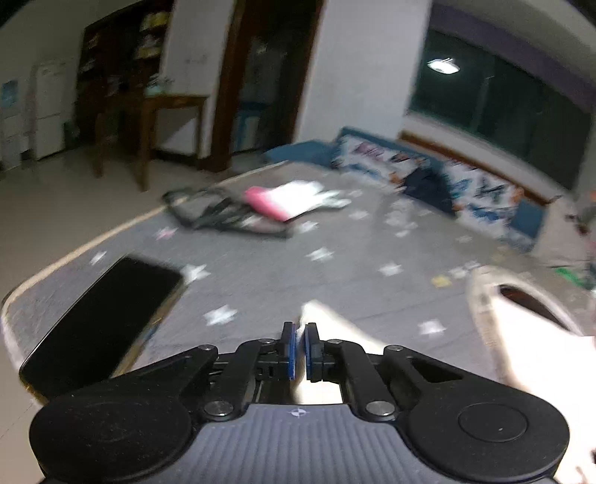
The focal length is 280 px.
### need distance the black phone at [100, 319] to the grey star-print tablecloth at [336, 237]
(in metres)
0.30

### Where along the depth axis is the grey star-print tablecloth at [336, 237], counting from the camera in metres?
0.38

### depth check: the point at [93, 232] vs the cream cotton garment at [324, 319], which is farther
point at [93, 232]

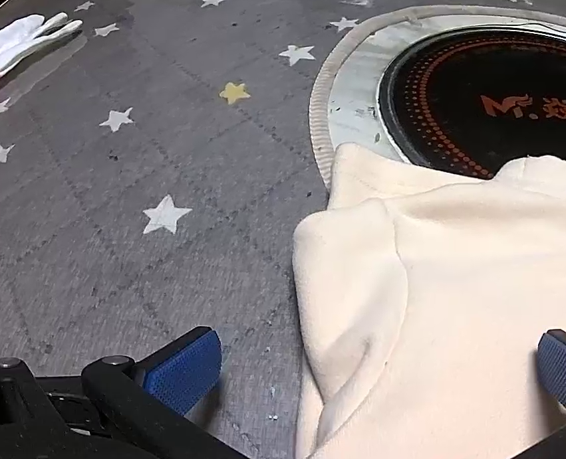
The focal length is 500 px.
### need distance the point at [161, 257] to the cream shirt at [562, 278]
(in metres)
0.17

### Where along the depth axis is the cream shirt at [562, 278], counting from the camera in metres?
0.18

### depth check: the point at [465, 349] vs the point at [99, 189], which is farther
point at [99, 189]

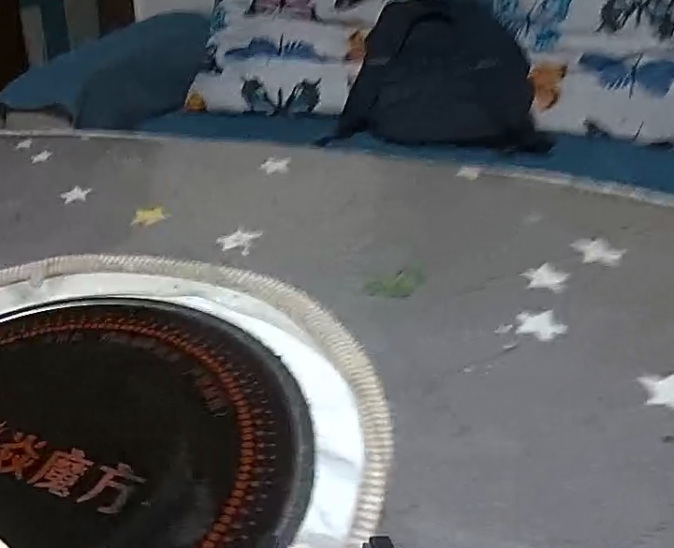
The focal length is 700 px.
### need distance the point at [592, 36] to the dark bag at [442, 73]
(in metres)
0.41

### Where along the depth axis is the dark bag at [442, 73], counting from the camera in metres?
1.43

### depth check: the point at [487, 156] vs the point at [485, 267], which is farther
point at [487, 156]

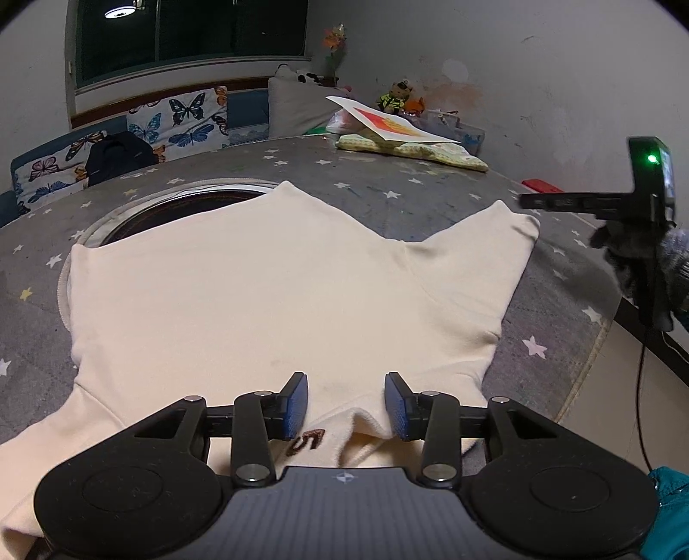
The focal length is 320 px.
### need distance the cream sweatshirt at [276, 289] to the point at [221, 97]
(in metres)
1.86

### Where along the depth axis is the cream sweatshirt at [276, 289], counting from the camera in metres?
0.24

### depth check: the grey star-patterned tablecloth at [431, 190] vs the point at [541, 80], which is farther
point at [541, 80]

